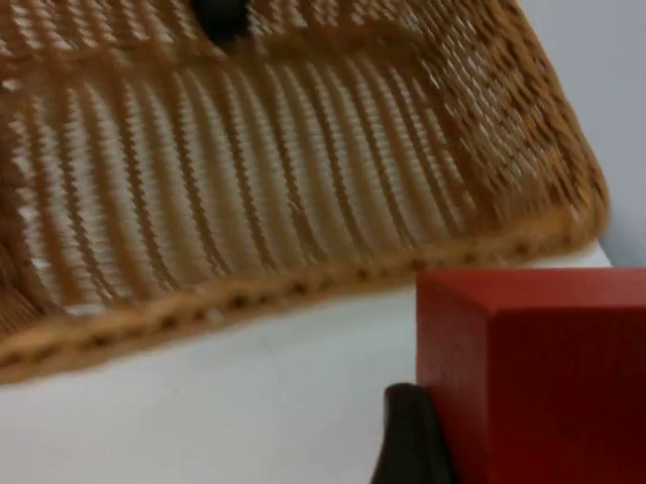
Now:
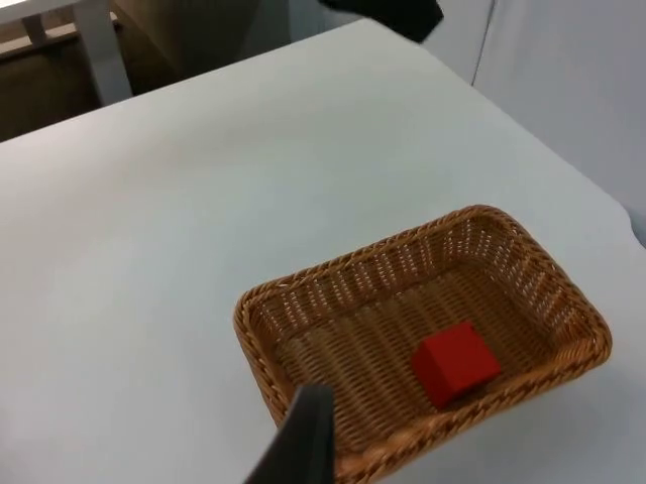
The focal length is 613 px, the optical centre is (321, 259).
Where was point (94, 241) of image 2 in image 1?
out of view
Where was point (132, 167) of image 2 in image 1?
out of view
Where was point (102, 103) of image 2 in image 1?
out of view
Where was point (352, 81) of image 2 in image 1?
out of view
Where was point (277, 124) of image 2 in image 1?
out of view
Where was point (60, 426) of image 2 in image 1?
out of view
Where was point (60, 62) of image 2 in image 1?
out of view
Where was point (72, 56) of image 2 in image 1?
out of view
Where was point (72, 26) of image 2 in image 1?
out of view
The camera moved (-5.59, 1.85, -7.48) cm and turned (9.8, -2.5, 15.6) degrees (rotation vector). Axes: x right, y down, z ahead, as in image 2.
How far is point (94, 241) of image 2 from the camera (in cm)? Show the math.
Match in image 1: out of view, so can't triangulate
Depth by eye ≈ 65.8 cm
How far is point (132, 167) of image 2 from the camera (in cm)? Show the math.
Match in image 1: out of view, so can't triangulate
Depth by eye ≈ 72.8 cm
